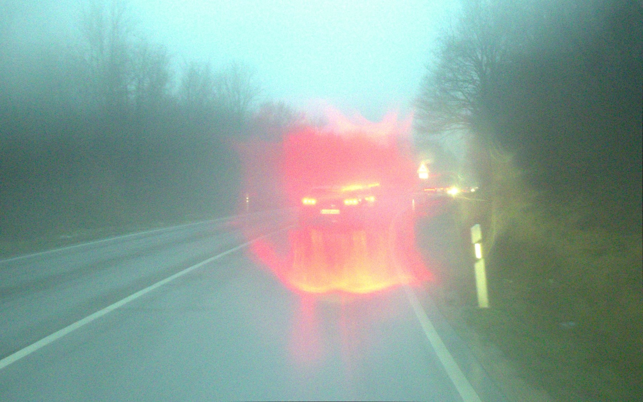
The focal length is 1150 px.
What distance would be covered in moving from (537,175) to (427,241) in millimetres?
27099

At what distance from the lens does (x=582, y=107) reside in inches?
1206

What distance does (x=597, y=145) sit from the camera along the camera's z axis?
96.6ft

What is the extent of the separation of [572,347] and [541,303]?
11.1 ft

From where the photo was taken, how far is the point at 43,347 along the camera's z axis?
34.4 ft

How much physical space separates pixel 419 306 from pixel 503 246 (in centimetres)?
132

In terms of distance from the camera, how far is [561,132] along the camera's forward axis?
1372 inches

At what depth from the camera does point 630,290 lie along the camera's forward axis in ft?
55.7

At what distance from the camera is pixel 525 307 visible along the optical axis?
14493 mm

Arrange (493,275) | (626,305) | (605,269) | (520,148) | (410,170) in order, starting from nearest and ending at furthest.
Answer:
1. (493,275)
2. (626,305)
3. (605,269)
4. (520,148)
5. (410,170)

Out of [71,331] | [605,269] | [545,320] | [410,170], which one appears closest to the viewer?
[71,331]

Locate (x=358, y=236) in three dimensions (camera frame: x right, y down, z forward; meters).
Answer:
(1.02, 1.02, 29.77)

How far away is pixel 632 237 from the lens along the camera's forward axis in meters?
20.6

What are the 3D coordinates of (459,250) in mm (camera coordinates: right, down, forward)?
(1774, 669, 14544)

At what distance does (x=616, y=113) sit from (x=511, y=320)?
44.0 ft

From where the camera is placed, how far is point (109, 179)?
5332 centimetres

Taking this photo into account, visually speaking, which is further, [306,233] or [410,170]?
[410,170]

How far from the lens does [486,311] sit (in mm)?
14495

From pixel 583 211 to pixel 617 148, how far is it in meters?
2.84

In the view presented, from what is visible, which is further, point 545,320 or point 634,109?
point 634,109

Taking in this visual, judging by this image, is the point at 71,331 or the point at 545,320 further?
the point at 545,320

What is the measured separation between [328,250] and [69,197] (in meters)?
26.2

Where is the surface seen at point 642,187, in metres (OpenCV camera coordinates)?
(7.03, -0.20, 24.95)
